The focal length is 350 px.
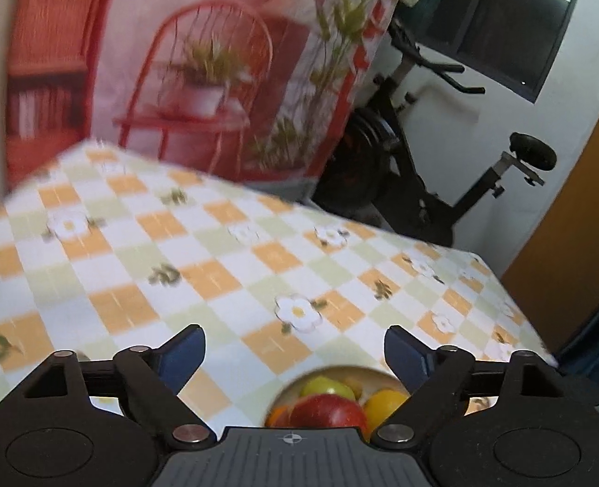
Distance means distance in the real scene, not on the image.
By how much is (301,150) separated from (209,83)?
54.6 centimetres

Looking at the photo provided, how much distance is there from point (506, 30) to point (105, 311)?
6.202 ft

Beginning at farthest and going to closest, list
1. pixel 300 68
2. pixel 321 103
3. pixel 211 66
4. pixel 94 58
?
pixel 321 103 → pixel 300 68 → pixel 211 66 → pixel 94 58

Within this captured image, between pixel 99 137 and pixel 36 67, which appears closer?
pixel 36 67

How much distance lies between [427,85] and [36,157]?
1616 mm

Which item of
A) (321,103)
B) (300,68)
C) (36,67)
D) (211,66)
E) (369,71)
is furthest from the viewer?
(369,71)

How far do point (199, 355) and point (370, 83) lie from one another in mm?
1568

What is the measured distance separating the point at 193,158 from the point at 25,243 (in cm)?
74.7

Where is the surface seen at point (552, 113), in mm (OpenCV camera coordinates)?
(1102, -568, 1141)

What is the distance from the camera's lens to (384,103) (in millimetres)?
1387

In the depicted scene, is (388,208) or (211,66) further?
(388,208)

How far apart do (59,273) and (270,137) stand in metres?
0.994

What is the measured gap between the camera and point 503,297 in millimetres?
632

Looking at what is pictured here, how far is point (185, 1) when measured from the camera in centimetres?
65.3

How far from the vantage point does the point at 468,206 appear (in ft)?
4.080

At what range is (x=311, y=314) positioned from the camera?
40.0 centimetres

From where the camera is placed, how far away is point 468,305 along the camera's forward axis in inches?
21.46

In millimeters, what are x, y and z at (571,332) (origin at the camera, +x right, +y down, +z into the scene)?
(830, 266, 793)

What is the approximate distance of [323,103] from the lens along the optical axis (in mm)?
1265

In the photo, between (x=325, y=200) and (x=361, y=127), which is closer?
(x=361, y=127)

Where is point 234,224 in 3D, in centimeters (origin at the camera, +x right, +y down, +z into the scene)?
(-9.3, -2.7, 49.3)

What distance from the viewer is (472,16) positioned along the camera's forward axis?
52.55 inches

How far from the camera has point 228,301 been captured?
0.368 meters
